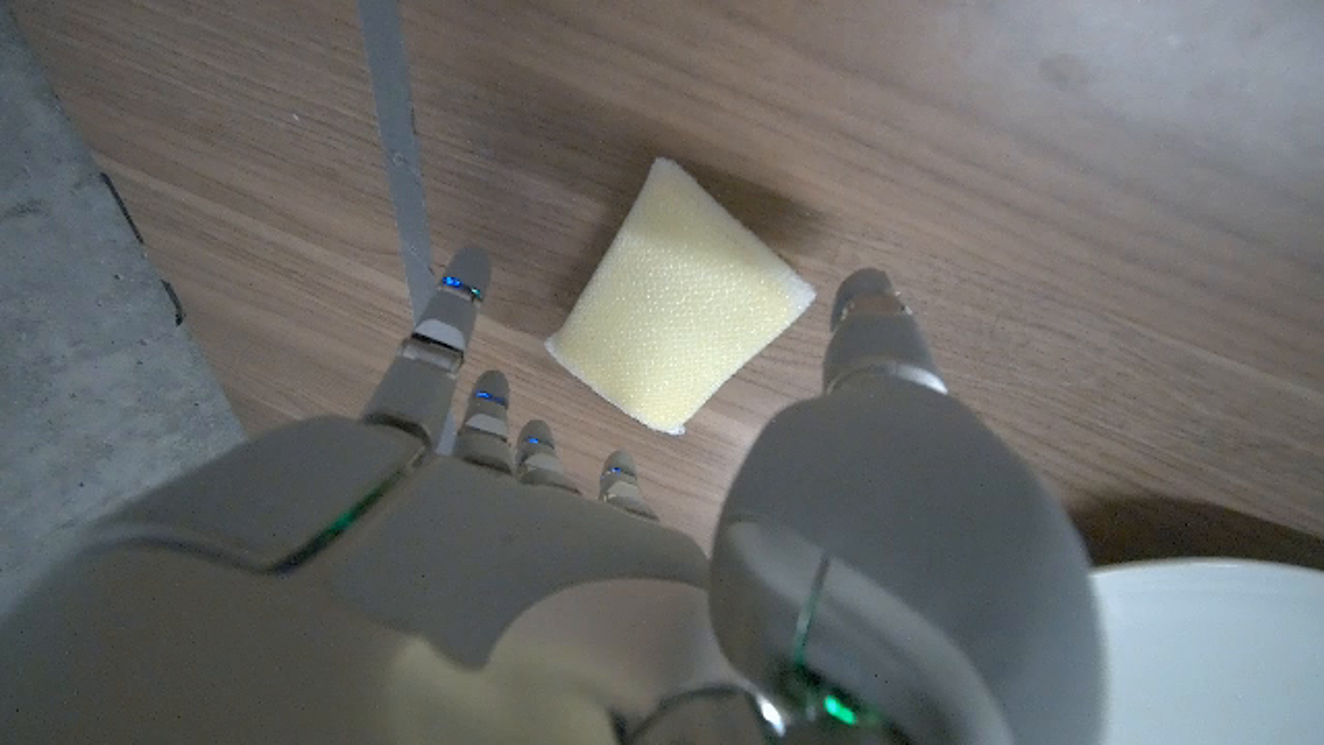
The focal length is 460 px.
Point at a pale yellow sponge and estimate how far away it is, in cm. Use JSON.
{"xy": [681, 294], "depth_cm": 17.7}
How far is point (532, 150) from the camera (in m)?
0.185
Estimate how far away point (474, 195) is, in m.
0.204
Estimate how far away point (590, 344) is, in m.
0.205
